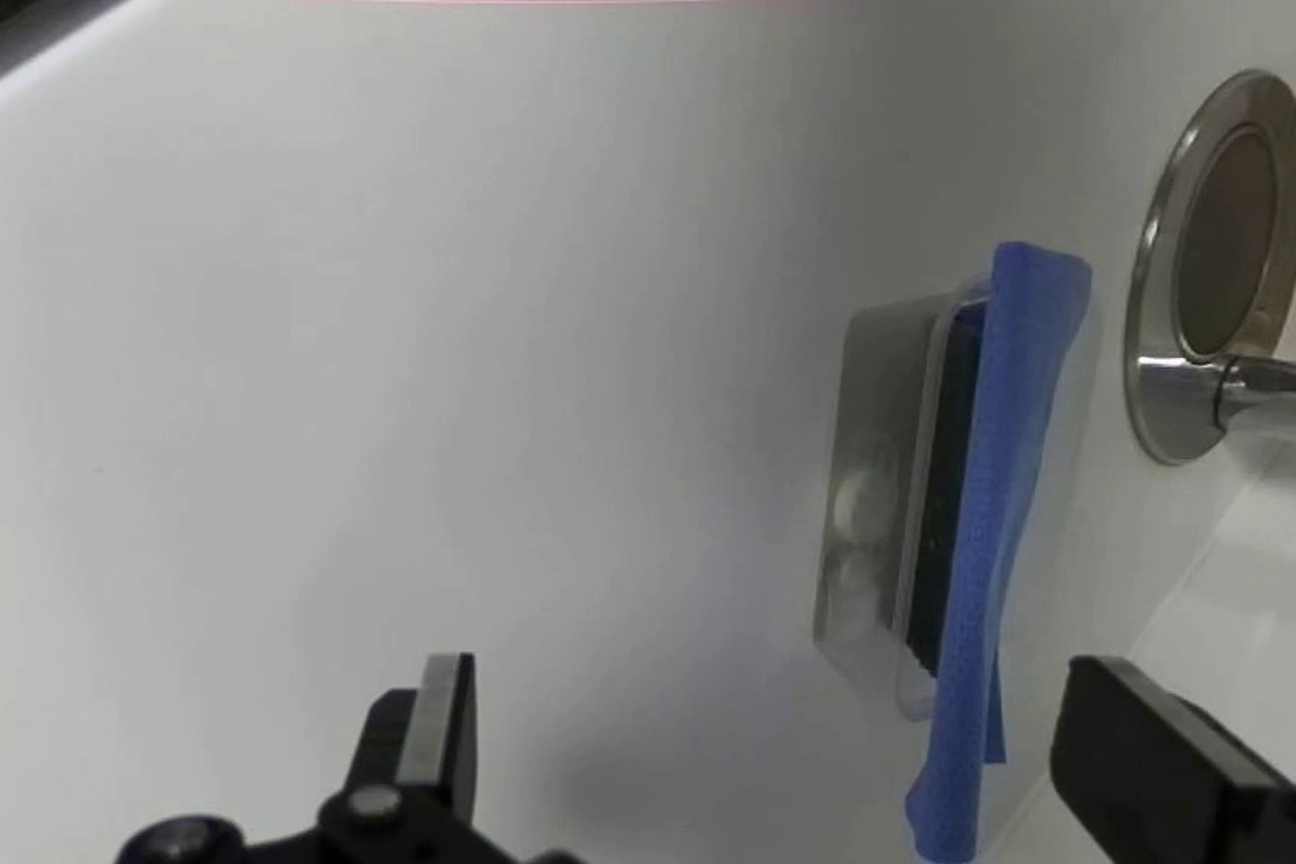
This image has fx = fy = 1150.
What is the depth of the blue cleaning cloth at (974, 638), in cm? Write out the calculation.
Actual size ≈ 20.3 cm
Endpoints: (934, 861), (1046, 251)
Apparent size = √((1046 - 934)² + (861 - 251)²) = 620 px
Distance from the camera = focal length · actual size / apparent size = 1150 · 20.3 / 620 = 37.7 cm
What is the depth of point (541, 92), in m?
0.322
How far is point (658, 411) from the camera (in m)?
0.381
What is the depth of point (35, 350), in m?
0.254
